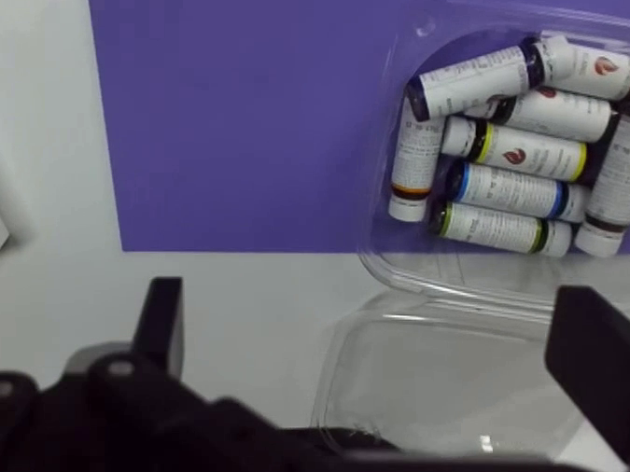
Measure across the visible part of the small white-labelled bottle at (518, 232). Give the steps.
Actual span ≈ 8.0 cm
Endpoints: (431, 217), (570, 242)
Span in the image = √((570 − 431)² + (242 − 217)²) = 141 px
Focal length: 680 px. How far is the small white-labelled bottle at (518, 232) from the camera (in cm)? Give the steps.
Depth = focal length × actual span ÷ span in the image = 680 × 8.0 ÷ 141 = 38.6 cm
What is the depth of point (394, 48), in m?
0.382
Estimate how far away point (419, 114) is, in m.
0.351
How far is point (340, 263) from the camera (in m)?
0.439
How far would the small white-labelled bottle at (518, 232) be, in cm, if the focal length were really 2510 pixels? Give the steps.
Depth = focal length × actual span ÷ span in the image = 2510 × 8.0 ÷ 141 = 142.4 cm
